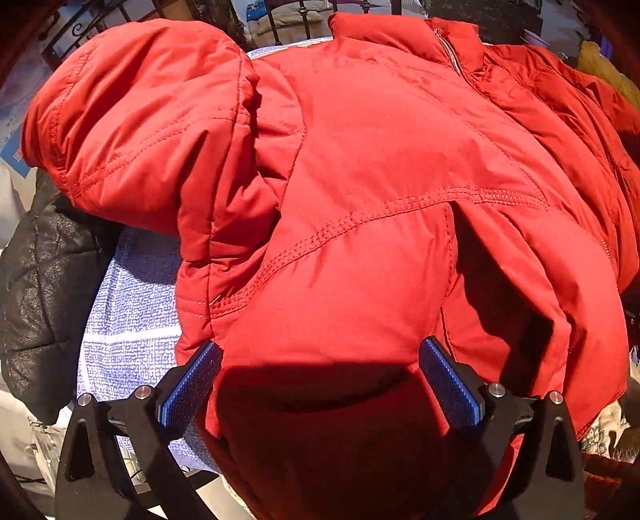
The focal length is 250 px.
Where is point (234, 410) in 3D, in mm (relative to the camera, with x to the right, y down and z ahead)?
(-43, 73, 102)

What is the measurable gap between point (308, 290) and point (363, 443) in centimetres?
8.2

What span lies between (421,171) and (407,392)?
0.389 ft

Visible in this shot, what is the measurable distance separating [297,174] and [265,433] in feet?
0.459

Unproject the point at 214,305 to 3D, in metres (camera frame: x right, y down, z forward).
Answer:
(-0.055, 0.020, 0.118)

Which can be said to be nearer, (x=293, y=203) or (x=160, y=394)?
(x=160, y=394)

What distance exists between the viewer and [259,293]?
0.117m

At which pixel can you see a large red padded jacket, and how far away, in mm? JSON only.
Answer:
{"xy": [360, 168], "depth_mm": 124}

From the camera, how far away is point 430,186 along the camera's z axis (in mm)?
120

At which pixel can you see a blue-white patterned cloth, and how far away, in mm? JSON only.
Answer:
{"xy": [128, 320], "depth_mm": 152}

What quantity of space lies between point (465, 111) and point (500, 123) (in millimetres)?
33

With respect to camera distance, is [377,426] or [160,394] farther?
[377,426]

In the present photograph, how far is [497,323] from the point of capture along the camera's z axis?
10.7cm

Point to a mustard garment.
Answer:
(608, 67)

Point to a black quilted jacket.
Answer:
(43, 288)

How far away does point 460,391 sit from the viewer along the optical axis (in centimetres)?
6.6

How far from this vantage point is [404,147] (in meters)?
0.124

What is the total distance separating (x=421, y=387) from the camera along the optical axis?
10.7 cm

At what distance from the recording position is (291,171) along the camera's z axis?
0.451ft

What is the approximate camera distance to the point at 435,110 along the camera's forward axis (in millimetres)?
138

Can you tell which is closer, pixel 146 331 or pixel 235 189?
pixel 235 189
